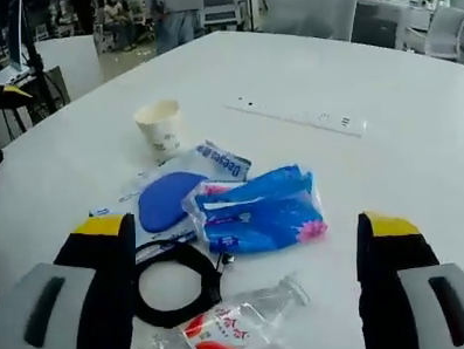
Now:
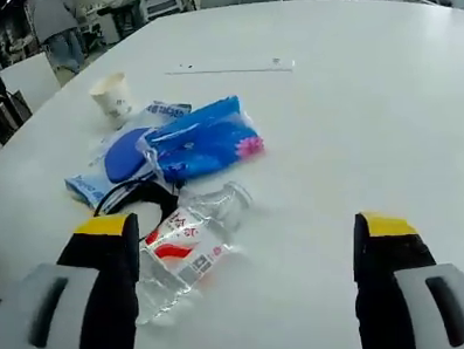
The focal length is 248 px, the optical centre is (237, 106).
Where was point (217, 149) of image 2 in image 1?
[276, 228]
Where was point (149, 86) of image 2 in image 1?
[203, 120]
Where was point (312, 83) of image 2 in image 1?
[382, 159]
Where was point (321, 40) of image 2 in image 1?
[392, 102]
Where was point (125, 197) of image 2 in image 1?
[159, 254]
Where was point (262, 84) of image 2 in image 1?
[330, 149]
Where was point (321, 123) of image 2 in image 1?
[387, 212]
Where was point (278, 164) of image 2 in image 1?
[337, 256]
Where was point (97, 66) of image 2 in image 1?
[146, 71]
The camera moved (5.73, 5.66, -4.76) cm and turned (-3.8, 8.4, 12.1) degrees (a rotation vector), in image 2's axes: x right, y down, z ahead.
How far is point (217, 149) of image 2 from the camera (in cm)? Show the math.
In image 1: (276, 228)
Lens distortion: too large to triangulate
Estimated depth ≈ 30.7 cm
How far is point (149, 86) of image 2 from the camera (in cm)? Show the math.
In image 1: (203, 120)
Lens distortion: too large to triangulate
Estimated depth ≈ 54.5 cm
